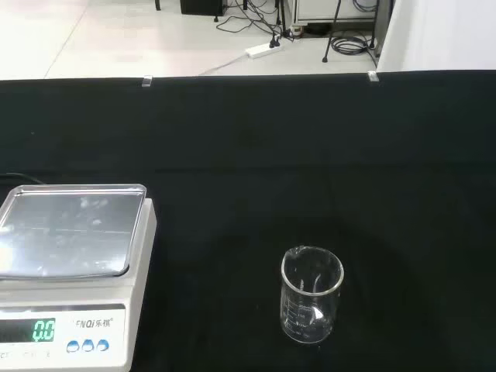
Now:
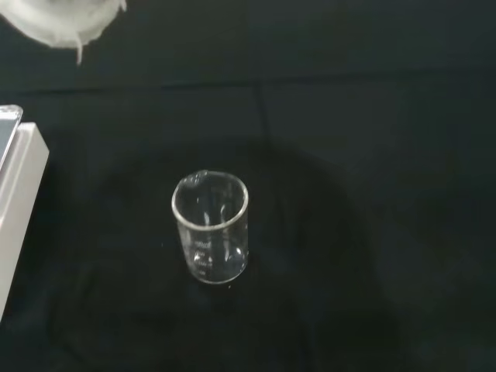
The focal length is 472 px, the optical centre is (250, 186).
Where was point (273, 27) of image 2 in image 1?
[335, 120]
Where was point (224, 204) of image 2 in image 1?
[319, 274]
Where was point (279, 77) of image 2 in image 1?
[344, 164]
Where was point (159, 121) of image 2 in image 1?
[245, 199]
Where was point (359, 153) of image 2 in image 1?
[422, 234]
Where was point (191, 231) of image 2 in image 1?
[294, 296]
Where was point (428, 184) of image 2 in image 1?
[486, 264]
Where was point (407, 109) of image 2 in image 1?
[460, 197]
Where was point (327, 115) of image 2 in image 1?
[390, 199]
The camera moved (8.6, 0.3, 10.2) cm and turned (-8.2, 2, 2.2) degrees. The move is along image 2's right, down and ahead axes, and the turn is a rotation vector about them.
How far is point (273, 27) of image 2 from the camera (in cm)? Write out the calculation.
Same point in image 1: (335, 120)
Lens distortion: small
Corrected for the turn = (335, 120) rotated by (8.2, -2, -2.2) degrees = (316, 47)
Parallax in x = 316 - 273 = 43 px
Pixels from centre = 316 - 250 = 66 px
Depth = (focal length · move right - pixels from centre · move ahead) / parallax = (472 · 8.6 - 66 · 10.2) / 43 = (4059.2 - 673.2) / 43 = 3386 / 43 = 78.7 cm
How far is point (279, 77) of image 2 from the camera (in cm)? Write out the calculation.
Same point in image 1: (344, 164)
Lens distortion: small
Corrected for the turn = (344, 164) rotated by (8.2, -2, -2.2) degrees = (326, 92)
Parallax in x = 326 - 279 = 47 px
Pixels from centre = 326 - 250 = 76 px
Depth = (focal length · move right - pixels from centre · move ahead) / parallax = (472 · 8.6 - 76 · 10.2) / 47 = (4059.2 - 775.2) / 47 = 3284 / 47 = 69.9 cm
